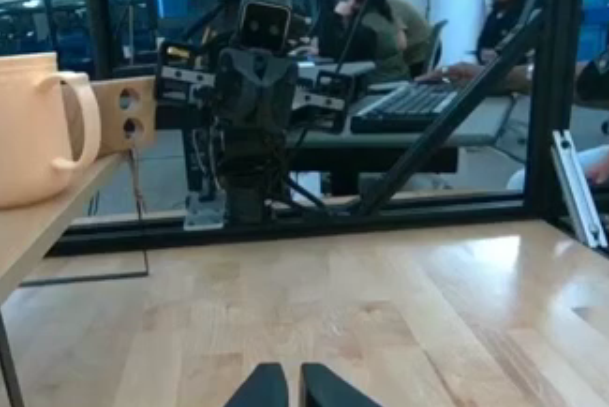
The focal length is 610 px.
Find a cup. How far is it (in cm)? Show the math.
Pixel: (21, 162)
Endpoints: (26, 57), (42, 199)
Size in the image = sqrt((42 - 26)^2 + (199 - 57)^2) = 143 px
Real size: about 8.6 cm
Distance = focal length * real size / size in the image = 610 * 8.6 / 143 = 36.7 cm
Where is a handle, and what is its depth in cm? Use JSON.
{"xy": [75, 79], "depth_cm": 37.7}
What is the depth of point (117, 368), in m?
0.49
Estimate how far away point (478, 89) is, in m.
0.69
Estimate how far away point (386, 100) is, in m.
1.15
